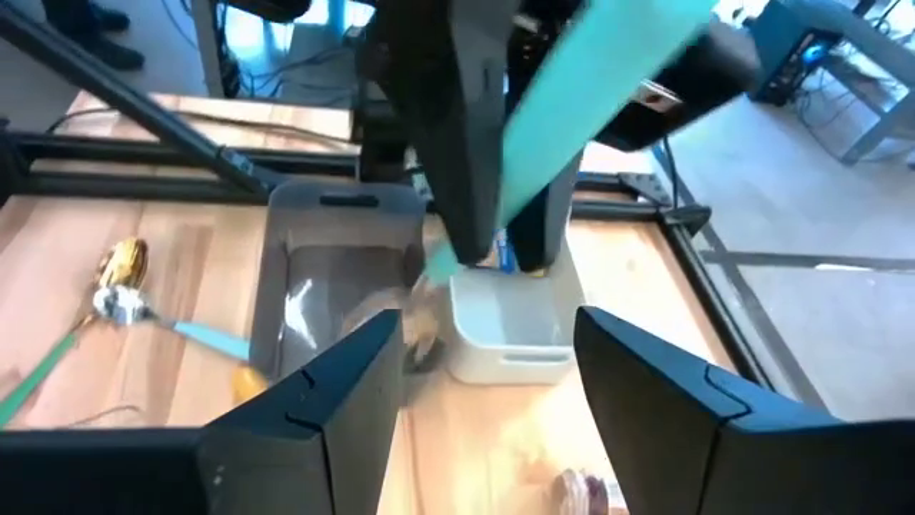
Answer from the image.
[request] What's the spacing between the jaw tips and the utensil near column 572, row 106? Use centimetres. Roughly is fine.
[reply] around 5 centimetres
[request] right of the claw: the white box near column 508, row 322? (Y/N)
[reply] Y
[request] remaining TCP advance to the white box near column 508, row 322? Use centimetres. Roughly is fine.
[reply] around 32 centimetres
